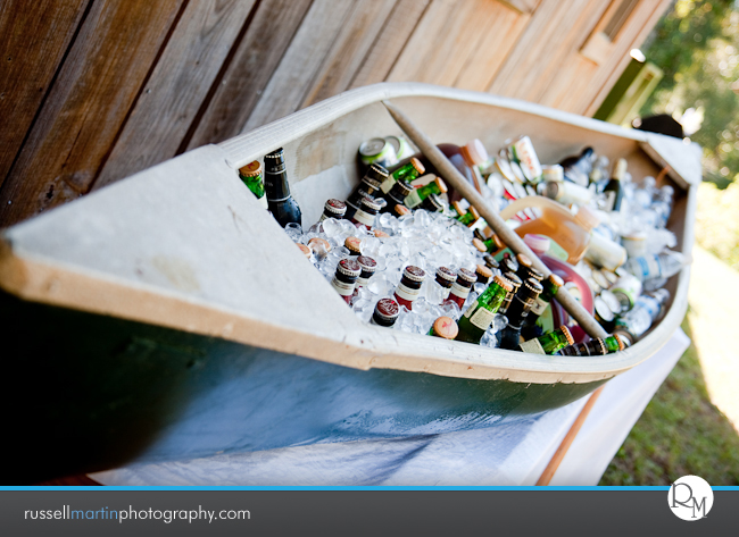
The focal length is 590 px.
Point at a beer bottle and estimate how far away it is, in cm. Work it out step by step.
Pixel: (280, 190)
Opposite edges: (271, 153), (288, 223)
Apparent span = sqrt((288 - 271)^2 + (223 - 153)^2) = 72 px
Actual span: about 13.0 cm
Depth = focal length * actual span / apparent span = 590 * 13.0 / 72 = 106.5 cm
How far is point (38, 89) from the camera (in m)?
1.090
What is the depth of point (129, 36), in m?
1.159
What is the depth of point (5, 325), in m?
0.555
